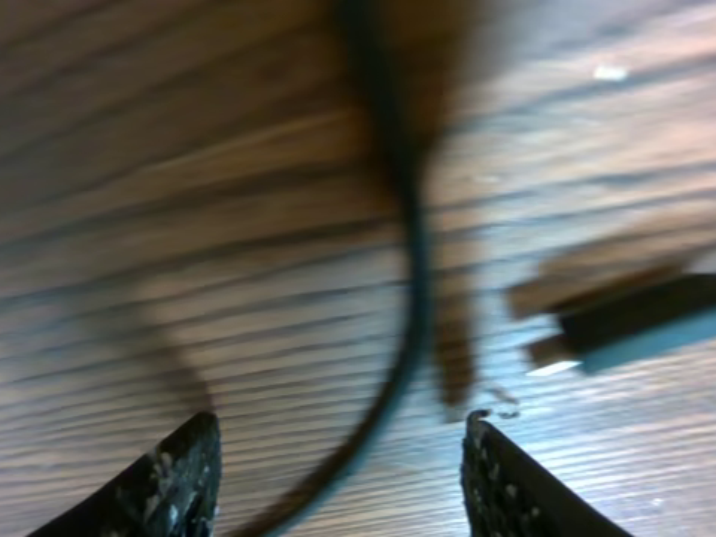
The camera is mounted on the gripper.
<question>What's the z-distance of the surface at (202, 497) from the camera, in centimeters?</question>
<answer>8.3</answer>
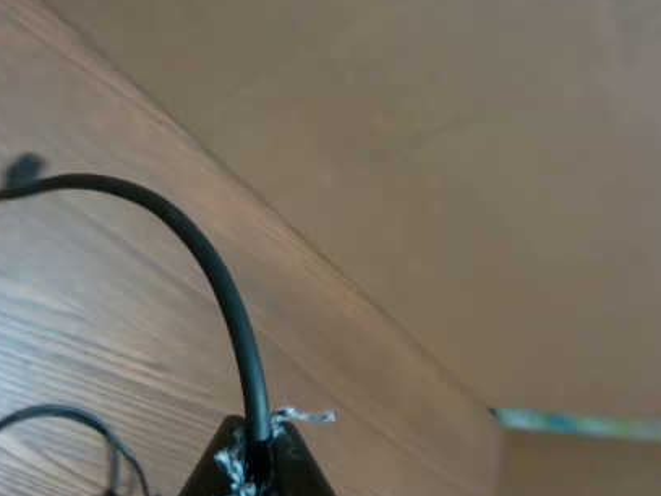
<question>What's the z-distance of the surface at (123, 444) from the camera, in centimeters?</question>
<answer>49.4</answer>
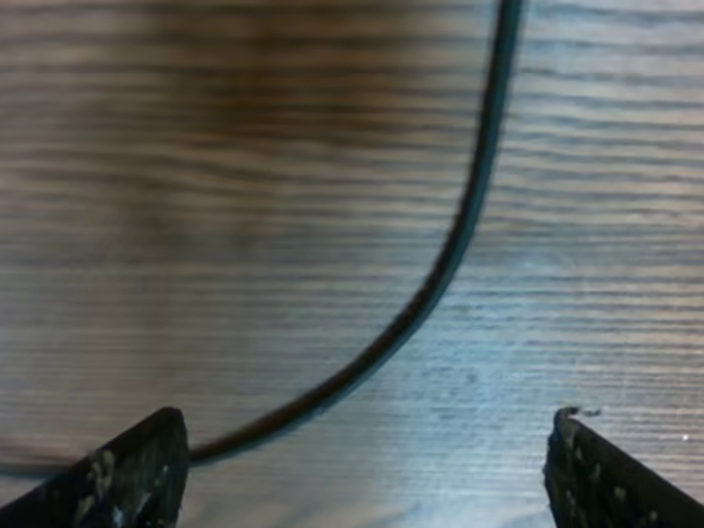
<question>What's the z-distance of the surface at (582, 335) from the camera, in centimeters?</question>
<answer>12.7</answer>
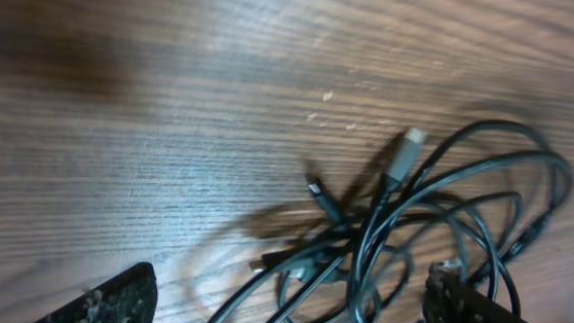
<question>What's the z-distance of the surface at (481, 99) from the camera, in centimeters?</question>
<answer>16.4</answer>
